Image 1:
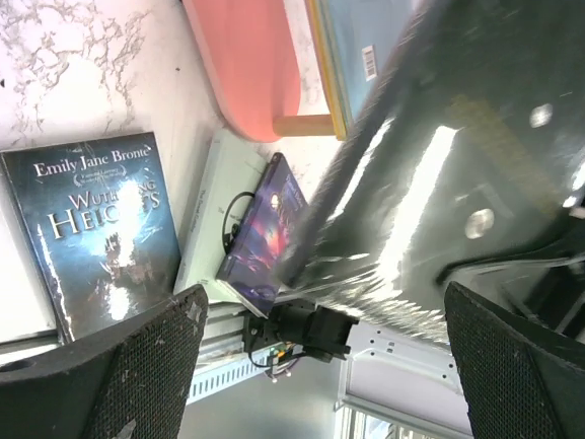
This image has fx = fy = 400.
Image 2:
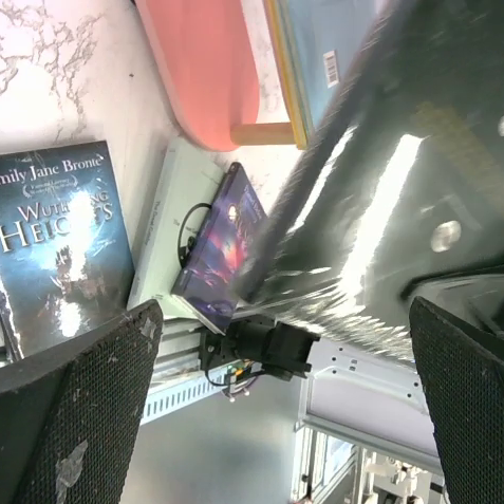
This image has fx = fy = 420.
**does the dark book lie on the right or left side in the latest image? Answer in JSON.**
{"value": "left"}

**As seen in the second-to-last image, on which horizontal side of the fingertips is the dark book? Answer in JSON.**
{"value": "left"}

